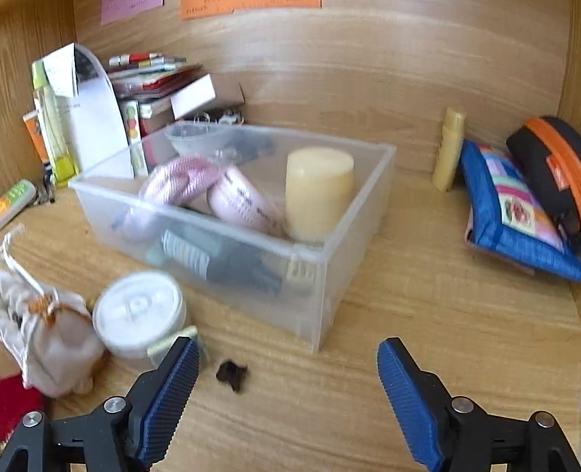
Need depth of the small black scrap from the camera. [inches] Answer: Looks like 6.4 inches.
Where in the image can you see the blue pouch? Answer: (506, 214)
